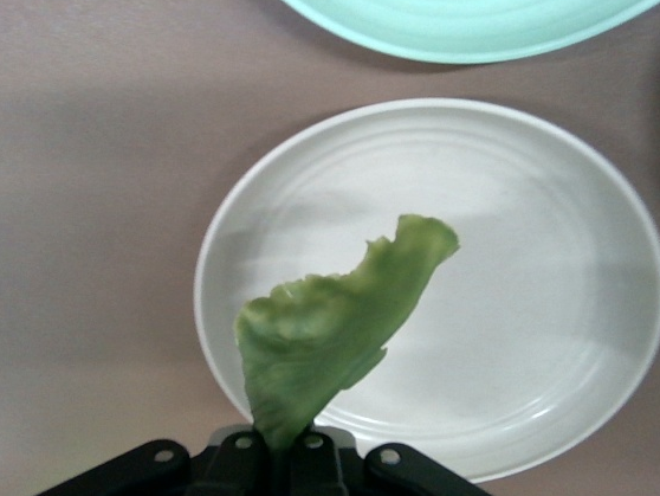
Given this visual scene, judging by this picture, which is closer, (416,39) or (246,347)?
(246,347)

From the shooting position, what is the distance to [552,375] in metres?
0.219

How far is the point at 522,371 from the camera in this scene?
8.78 inches

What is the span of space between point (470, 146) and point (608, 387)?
12.6 centimetres

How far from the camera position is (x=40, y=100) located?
197 mm

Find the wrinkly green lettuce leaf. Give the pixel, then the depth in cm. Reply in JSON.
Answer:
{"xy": [332, 320], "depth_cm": 11.7}

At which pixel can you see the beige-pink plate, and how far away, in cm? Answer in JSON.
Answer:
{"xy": [575, 433], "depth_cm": 21.7}

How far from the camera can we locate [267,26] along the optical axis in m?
0.175

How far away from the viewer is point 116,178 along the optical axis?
20.9cm

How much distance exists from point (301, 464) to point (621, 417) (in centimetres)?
20.3

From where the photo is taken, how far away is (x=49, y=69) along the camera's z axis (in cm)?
19.1

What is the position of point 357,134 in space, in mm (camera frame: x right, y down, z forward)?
(11, -44, 177)

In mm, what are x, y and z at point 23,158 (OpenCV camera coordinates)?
(-144, -42, 210)

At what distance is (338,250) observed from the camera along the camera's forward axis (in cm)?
20.8

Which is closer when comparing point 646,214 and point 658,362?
point 646,214

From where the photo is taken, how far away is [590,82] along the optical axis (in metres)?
0.171

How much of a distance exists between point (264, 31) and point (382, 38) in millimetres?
51

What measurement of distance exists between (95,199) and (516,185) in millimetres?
189

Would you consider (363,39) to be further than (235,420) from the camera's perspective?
No
